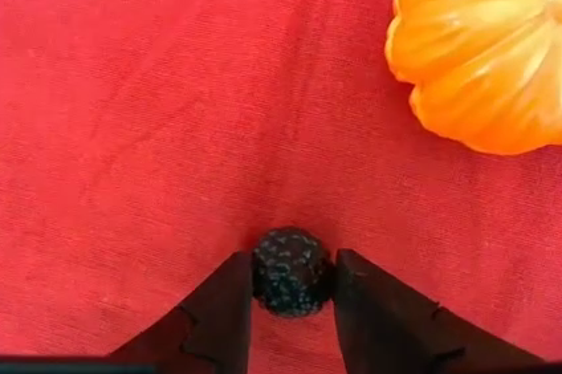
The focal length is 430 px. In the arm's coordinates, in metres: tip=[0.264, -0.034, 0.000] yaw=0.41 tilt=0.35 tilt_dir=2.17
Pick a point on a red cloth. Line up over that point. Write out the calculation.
Red cloth: pixel (53, 150)
Spot straight below the gripper: (281, 269)
Error right in the picture: about -0.061 m
Error up in the picture: about 0.031 m
Picture right, in the arm's axes = (cos(yaw), sin(yaw)) = (cos(0.41), sin(0.41)) = (0.917, 0.399)
Picture up, in the arm's axes = (-sin(yaw), cos(yaw)) = (-0.399, 0.917)
Move = error right * picture right + error up * picture up = -0.061 * (0.917, 0.399) + 0.031 * (-0.399, 0.917) = (-0.068, 0.004) m
New position = tip + move = (0.264, -0.034) + (-0.068, 0.004) = (0.196, -0.030) m
Length of the move = sqrt((-0.068)^2 + 0.004^2) = 0.068 m
Lined up before the move (within 0.02 m)? 0.068 >= 0.02, so no
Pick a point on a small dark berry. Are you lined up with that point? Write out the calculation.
Small dark berry: pixel (290, 269)
Spot straight below the gripper: (281, 269)
Error right in the picture: about 0.002 m
Error up in the picture: about 0.001 m
Picture right, in the arm's axes = (cos(yaw), sin(yaw)) = (cos(0.41), sin(0.41)) = (0.917, 0.399)
Picture up, in the arm's axes = (-sin(yaw), cos(yaw)) = (-0.399, 0.917)
Move = error right * picture right + error up * picture up = 0.002 * (0.917, 0.399) + 0.001 * (-0.399, 0.917) = (0.001, 0.002) m
New position = tip + move = (0.264, -0.034) + (0.001, 0.002) = (0.265, -0.032) m
Length of the move = sqrt(0.001^2 + 0.002^2) = 0.002 m
Lined up (within 0.02 m)? 0.002 < 0.02, so yes
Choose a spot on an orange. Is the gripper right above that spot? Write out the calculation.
Orange: pixel (529, 44)
Spot straight below the gripper: (281, 269)
Error right in the picture: about 0.042 m
Error up in the picture: about 0.045 m
Picture right, in the arm's axes = (cos(yaw), sin(yaw)) = (cos(0.41), sin(0.41)) = (0.917, 0.399)
Picture up, in the arm's axes = (-sin(yaw), cos(yaw)) = (-0.399, 0.917)
Move = error right * picture right + error up * picture up = 0.042 * (0.917, 0.399) + 0.045 * (-0.399, 0.917) = (0.021, 0.058) m
New position = tip + move = (0.264, -0.034) + (0.021, 0.058) = (0.285, 0.024) m
Length of the move = sqrt(0.021^2 + 0.058^2) = 0.062 m
Lined up (within 0.02 m)? 0.062 >= 0.02, so no
